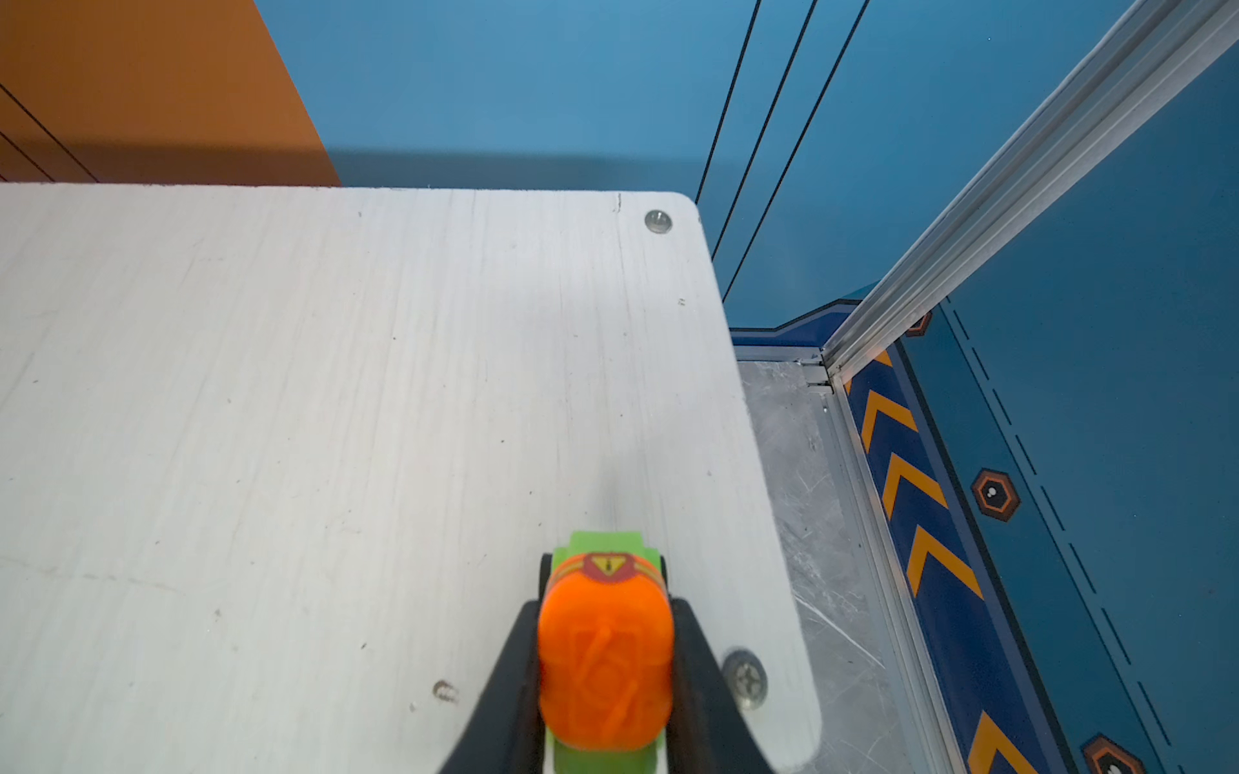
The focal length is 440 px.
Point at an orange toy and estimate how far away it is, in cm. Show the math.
Pixel: (604, 622)
Endpoints: (539, 652), (672, 652)
Apparent size = 672 − 539 = 133 px
Actual size ≈ 2.2 cm
Depth = focal length × actual size / apparent size = 440 × 2.2 / 133 = 7.3 cm
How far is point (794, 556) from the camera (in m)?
0.47
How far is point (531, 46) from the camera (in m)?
0.30
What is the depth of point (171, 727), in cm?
10.2
